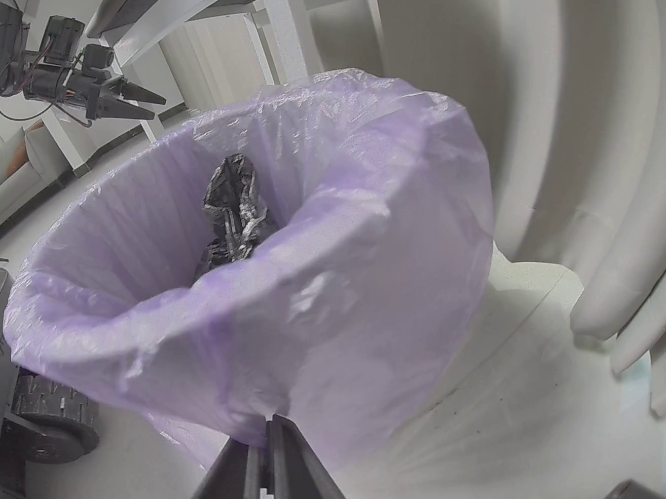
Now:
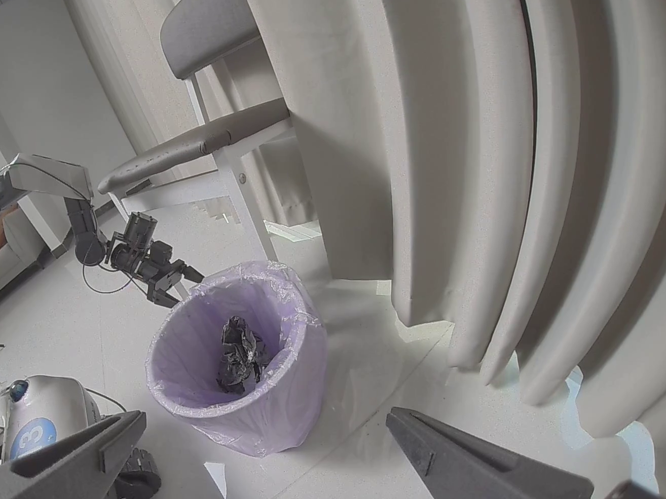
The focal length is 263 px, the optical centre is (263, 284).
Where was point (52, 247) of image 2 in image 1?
[75, 167]
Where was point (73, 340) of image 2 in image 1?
hidden
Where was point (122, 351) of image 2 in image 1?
hidden
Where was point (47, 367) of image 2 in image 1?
hidden
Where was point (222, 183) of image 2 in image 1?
out of view
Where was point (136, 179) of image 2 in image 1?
out of view
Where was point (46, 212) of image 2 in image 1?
[71, 129]
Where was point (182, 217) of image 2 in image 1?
hidden
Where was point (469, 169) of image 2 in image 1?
out of view
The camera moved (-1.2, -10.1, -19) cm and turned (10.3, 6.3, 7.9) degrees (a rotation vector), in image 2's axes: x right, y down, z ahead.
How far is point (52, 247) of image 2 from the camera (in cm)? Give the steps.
Same point in image 1: (75, 167)
Lens distortion: too large to triangulate
Depth ≈ 193.6 cm
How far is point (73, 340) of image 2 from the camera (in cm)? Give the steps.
Same point in image 1: hidden, so can't triangulate
Depth ≈ 90.6 cm
